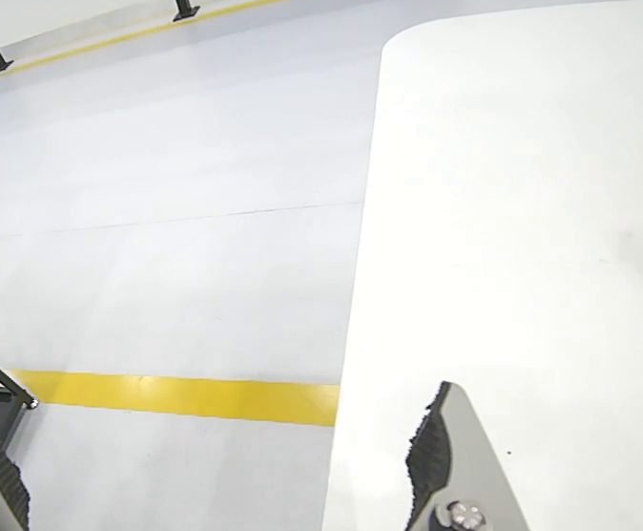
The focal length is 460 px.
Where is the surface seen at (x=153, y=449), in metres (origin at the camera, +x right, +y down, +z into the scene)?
(-0.349, 0.387, 0.890)

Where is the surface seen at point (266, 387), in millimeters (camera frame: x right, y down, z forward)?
(-112, 262, 986)

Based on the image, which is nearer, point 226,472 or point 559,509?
point 559,509

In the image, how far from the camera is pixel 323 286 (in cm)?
117.3

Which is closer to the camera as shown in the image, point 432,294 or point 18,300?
point 432,294

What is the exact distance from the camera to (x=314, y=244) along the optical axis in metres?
1.278

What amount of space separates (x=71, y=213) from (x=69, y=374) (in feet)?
2.342

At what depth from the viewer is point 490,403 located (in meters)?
0.256

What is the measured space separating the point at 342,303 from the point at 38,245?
41.47 inches

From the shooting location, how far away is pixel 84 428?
93.2cm

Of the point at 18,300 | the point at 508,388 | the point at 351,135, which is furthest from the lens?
the point at 351,135

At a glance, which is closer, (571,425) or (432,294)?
(571,425)

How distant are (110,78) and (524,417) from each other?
8.399 feet

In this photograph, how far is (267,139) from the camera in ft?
5.435

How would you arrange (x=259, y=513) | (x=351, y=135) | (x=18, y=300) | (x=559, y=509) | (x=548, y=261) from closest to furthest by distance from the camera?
(x=559, y=509)
(x=548, y=261)
(x=259, y=513)
(x=18, y=300)
(x=351, y=135)

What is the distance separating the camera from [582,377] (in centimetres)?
26.3

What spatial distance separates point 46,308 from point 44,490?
1.890 feet

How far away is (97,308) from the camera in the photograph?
1193 mm

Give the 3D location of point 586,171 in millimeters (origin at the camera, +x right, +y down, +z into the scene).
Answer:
(176, -61, 372)

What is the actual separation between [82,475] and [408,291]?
885 mm

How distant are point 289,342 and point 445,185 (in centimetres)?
74.0

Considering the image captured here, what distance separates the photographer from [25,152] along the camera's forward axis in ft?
6.284

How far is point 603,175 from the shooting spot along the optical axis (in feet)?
1.206
